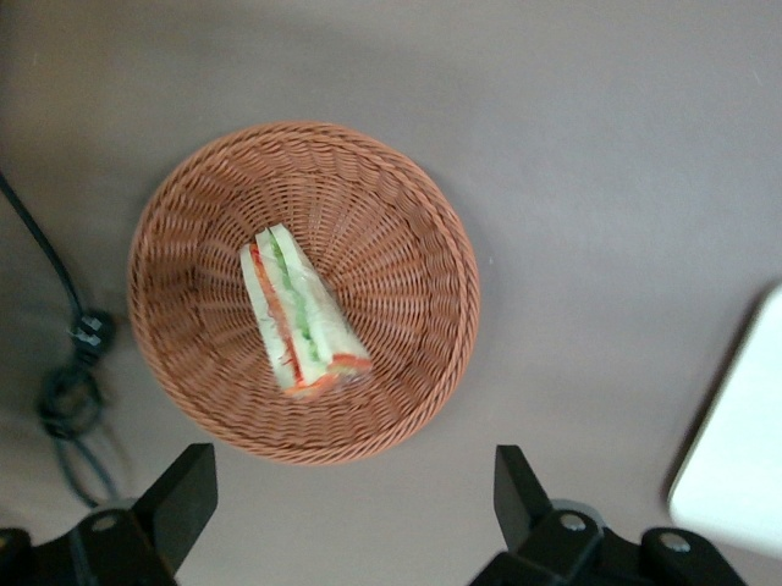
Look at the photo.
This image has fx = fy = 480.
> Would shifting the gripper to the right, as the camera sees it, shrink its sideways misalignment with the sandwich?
no
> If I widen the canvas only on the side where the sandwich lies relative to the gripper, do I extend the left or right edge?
left
